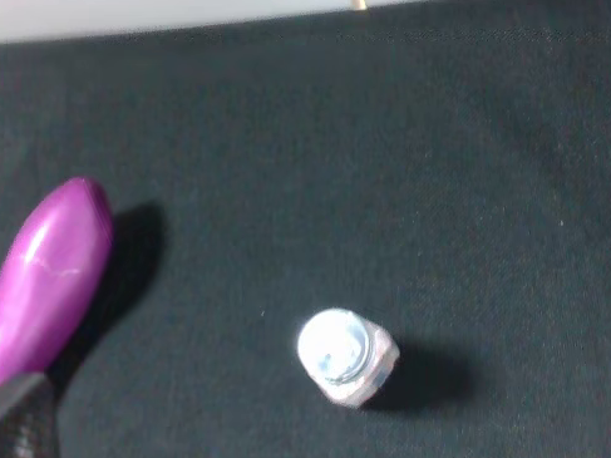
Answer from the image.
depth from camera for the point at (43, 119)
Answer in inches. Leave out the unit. 19.9
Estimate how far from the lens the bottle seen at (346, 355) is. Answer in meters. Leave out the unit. 0.340
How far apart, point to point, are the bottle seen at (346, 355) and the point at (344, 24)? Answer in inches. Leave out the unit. 9.2
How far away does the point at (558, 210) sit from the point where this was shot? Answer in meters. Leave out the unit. 0.420
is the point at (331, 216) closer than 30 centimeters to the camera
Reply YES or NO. NO
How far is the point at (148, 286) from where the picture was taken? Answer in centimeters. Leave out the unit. 45.7
